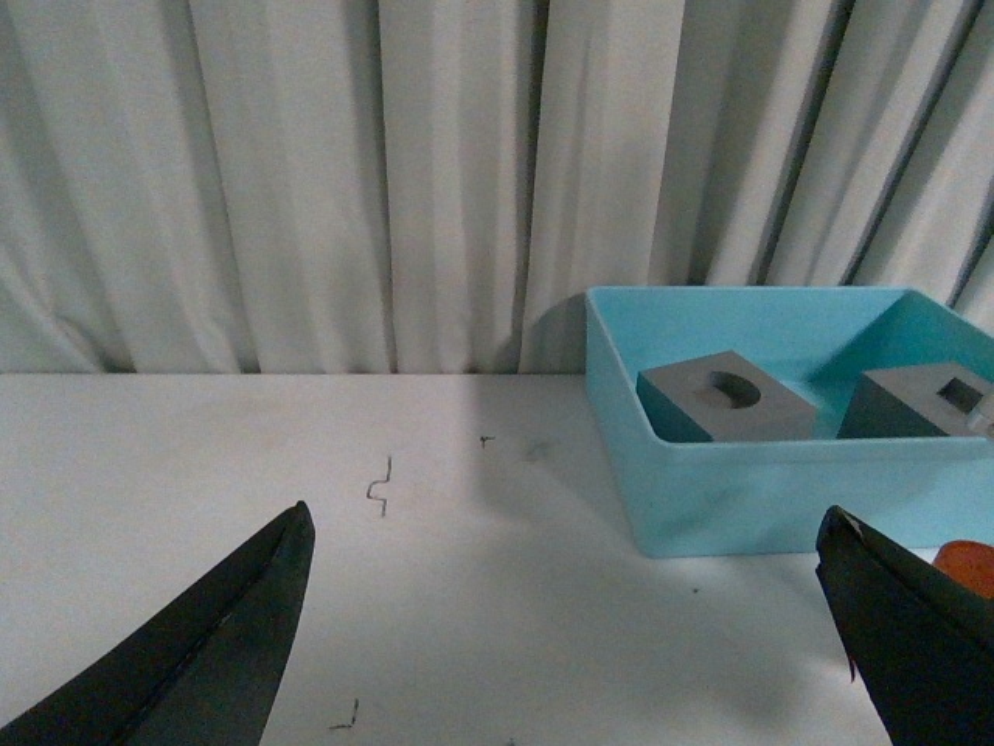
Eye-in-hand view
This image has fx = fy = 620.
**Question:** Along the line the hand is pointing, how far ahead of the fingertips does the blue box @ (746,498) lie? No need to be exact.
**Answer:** Approx. 219 mm

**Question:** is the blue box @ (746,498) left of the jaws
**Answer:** No

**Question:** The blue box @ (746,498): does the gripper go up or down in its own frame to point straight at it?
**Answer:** Down

